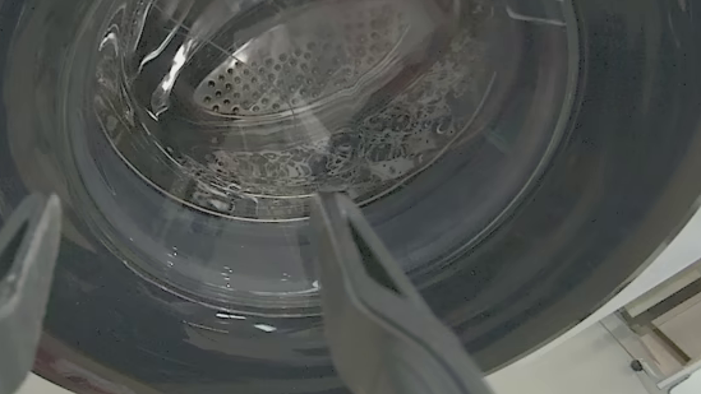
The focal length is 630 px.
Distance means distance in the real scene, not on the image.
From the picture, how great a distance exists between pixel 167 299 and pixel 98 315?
4.7 cm

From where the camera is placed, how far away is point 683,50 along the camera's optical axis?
358mm

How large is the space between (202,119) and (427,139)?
0.14 m

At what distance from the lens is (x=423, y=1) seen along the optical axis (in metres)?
0.35

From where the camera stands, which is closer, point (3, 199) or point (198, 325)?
point (3, 199)

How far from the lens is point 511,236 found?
45.2cm

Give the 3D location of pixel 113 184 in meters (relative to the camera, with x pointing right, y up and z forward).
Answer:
(-0.140, 0.007, 0.358)

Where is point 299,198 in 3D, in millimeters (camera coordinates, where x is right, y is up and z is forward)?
(-34, -1, 433)

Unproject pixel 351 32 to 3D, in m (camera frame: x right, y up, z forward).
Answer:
(0.000, 0.091, 0.358)

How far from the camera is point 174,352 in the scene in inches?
16.60

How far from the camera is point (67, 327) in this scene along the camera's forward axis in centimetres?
37.0

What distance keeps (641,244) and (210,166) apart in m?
0.27

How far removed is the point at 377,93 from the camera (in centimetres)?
39.1

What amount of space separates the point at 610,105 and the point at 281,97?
179 millimetres

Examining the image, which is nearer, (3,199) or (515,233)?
(3,199)

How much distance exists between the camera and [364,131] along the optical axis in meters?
0.41

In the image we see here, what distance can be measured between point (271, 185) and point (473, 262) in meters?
0.15

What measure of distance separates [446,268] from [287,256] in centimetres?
10.8

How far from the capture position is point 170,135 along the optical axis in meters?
0.37

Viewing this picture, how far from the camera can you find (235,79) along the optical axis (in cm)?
36.0
